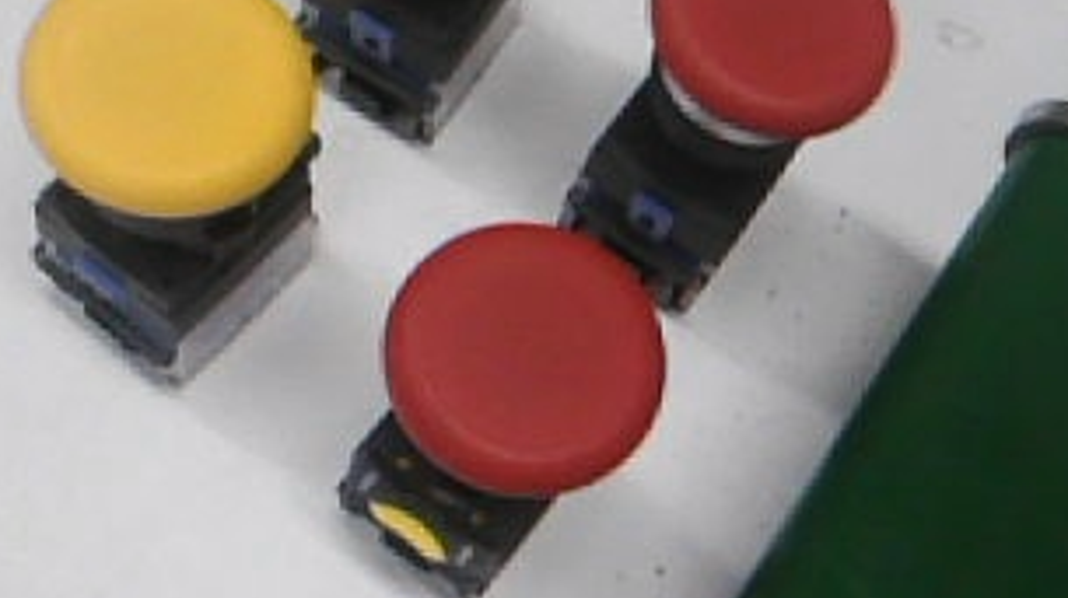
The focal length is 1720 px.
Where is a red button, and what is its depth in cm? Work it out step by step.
Position in the image: (523, 358)
Edge pixels: (386, 360), (663, 360)
Apparent size = 663 - 386 = 277 px
Physical size ≈ 3.7 cm
Distance = focal length × physical size / apparent size = 1720 × 3.7 / 277 = 23.0 cm
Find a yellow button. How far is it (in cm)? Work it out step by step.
Position in the image: (166, 71)
Edge pixels: (22, 89), (313, 89)
Apparent size = 313 - 22 = 291 px
Physical size ≈ 3.8 cm
Distance = focal length × physical size / apparent size = 1720 × 3.8 / 291 = 22.5 cm
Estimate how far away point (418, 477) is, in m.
0.26
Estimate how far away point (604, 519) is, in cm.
30.3
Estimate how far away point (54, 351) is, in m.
0.29
